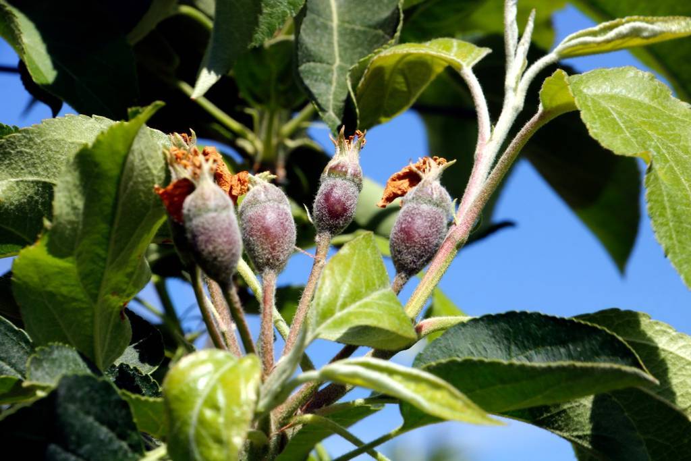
The surface at (x=354, y=336) to the cluster of fruitlet at pixel (x=275, y=209), how far? (in inches)
=> 1.1in
I'd like the distance from the camera to the fuzzy young fruit at pixel (x=212, y=228). (in inches)
=> 7.7in
For this image, determine the depth of the green leaf at pixel (x=96, y=243). (in inches)
=> 8.0in
distance from camera to the dried sepal at pixel (x=410, y=178)? (in inches)
=> 9.2in
For this image, is the surface at (x=90, y=21) less than 9in away from the camera? Answer yes or no.
=> No
